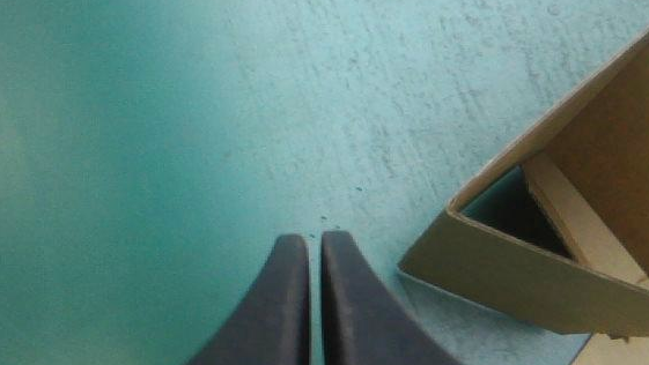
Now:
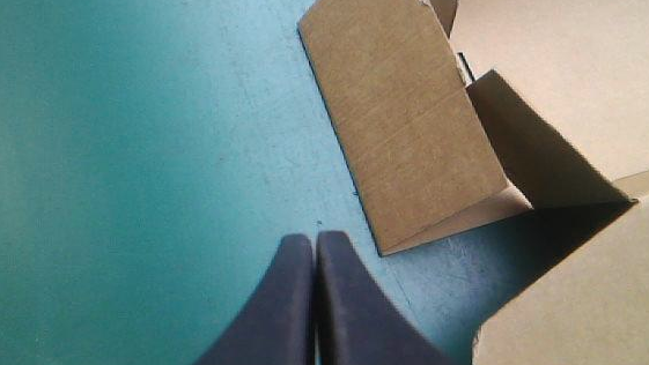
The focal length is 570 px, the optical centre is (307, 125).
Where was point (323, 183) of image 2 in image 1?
[327, 179]
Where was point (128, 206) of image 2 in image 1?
[133, 201]
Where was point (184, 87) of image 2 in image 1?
[187, 80]
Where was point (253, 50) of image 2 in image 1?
[257, 42]
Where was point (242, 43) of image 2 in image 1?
[246, 35]
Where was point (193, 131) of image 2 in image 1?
[197, 125]
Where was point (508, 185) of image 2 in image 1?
moved
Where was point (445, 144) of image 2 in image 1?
moved
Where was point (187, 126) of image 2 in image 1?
[191, 120]
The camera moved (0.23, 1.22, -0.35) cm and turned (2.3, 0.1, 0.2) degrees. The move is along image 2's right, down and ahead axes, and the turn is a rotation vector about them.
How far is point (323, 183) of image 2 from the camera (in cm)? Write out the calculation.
Match in image 1: (327, 179)
Lens distortion: small
Without the rotation = (327, 179) rotated by (-2.3, -0.1, -0.2) degrees = (326, 202)
Shift in y = 202 - 183 = 19 px
Pixels from centre = 202 - 125 = 77 px
Depth = (focal length * move down - pixels from centre * move ahead) / shift = (570 * 1.22 - 77 * (-0.35)) / 19 = (695.4 - (-26.95)) / 19 = 722.35 / 19 = 38.0 cm
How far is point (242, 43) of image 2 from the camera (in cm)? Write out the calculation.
Match in image 1: (246, 35)
Lens distortion: small
Without the rotation = (246, 35) rotated by (-2.3, -0.1, -0.2) degrees = (245, 59)
Shift in y = 59 - 43 = 16 px
Pixels from centre = 59 - 125 = -66 px
Depth = (focal length * move down - pixels from centre * move ahead) / shift = (570 * 1.22 - (-66) * (-0.35)) / 16 = (695.4 - 23.1) / 16 = 672.3 / 16 = 42.0 cm
